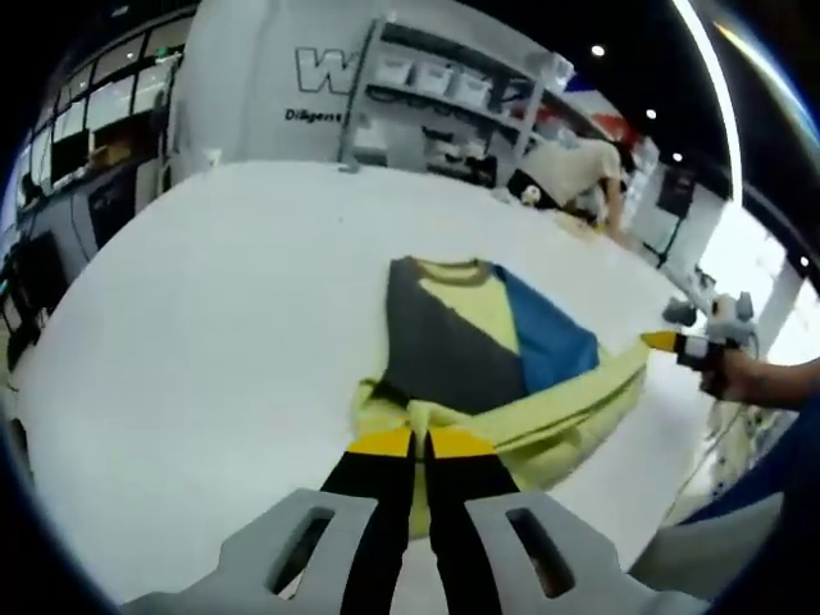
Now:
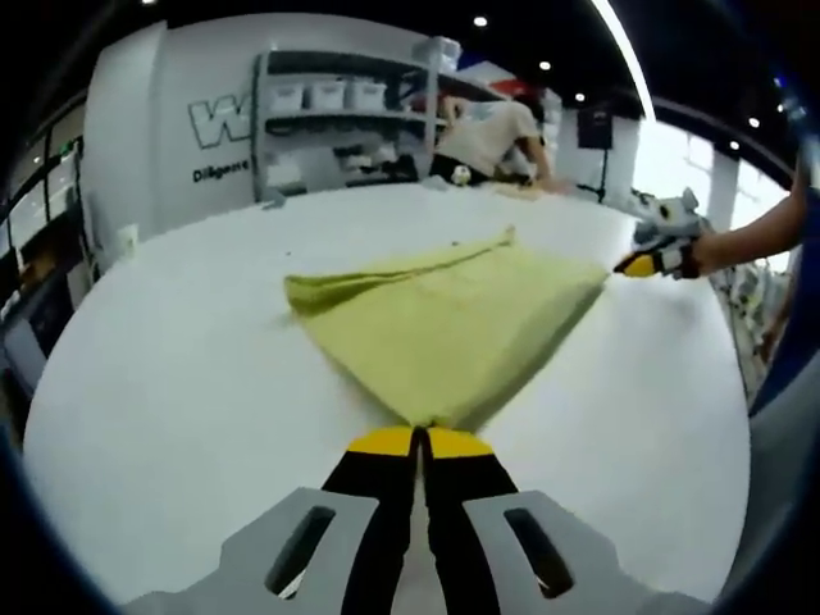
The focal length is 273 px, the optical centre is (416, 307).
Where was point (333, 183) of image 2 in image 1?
[414, 163]
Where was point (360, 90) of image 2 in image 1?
[465, 83]
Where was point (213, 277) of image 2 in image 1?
[277, 220]
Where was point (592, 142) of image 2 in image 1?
[670, 206]
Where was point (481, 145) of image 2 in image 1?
[560, 173]
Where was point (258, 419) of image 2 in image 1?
[275, 330]
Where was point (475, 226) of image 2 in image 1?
[514, 248]
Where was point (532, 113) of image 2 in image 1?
[620, 157]
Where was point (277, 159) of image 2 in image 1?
[370, 122]
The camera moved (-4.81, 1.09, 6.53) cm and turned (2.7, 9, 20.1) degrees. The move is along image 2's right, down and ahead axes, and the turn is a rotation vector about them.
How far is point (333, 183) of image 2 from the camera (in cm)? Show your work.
Match in image 1: (414, 163)
Lens distortion: too large to triangulate
Estimated depth ≈ 157.6 cm
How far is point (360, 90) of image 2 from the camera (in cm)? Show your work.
Match in image 1: (465, 83)
Lens distortion: too large to triangulate
Estimated depth ≈ 161.1 cm
